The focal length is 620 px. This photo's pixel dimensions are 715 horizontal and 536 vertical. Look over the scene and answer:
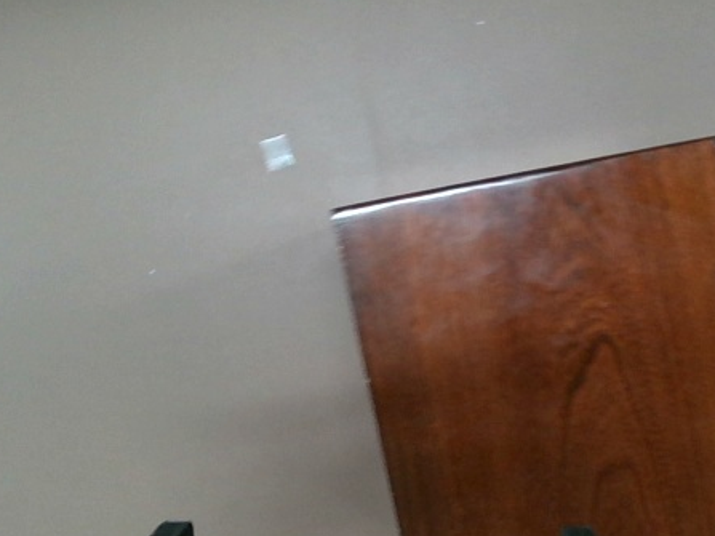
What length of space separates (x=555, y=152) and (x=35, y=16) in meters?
0.50

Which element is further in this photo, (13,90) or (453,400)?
(13,90)

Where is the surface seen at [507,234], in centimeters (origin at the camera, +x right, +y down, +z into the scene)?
(9.7, -2.1, 39.3)

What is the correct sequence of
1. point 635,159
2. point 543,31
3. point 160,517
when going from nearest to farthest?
point 635,159, point 543,31, point 160,517

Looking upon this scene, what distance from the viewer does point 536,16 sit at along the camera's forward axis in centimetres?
58.9

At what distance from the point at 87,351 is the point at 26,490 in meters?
0.16

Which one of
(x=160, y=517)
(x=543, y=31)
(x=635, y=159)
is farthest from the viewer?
(x=160, y=517)

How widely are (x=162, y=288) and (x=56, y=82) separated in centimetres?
21.3

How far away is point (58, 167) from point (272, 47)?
0.23m

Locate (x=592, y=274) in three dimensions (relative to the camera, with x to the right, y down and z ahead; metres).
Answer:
(0.153, 0.004, 0.392)

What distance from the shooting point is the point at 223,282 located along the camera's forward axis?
616 mm

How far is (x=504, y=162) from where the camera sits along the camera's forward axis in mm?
597

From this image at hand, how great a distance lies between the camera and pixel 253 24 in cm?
60.3

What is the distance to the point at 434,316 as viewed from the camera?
1.306 feet

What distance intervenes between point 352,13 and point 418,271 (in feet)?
1.04

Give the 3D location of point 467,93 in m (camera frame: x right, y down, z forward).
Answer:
(0.106, -0.166, 0.596)

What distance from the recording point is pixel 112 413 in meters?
0.63

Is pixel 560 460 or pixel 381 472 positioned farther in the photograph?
pixel 381 472

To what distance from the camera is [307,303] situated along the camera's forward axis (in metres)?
0.61

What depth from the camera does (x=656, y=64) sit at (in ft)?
1.92

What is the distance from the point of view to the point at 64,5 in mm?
611

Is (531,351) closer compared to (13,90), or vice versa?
(531,351)

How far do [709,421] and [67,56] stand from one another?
2.056ft
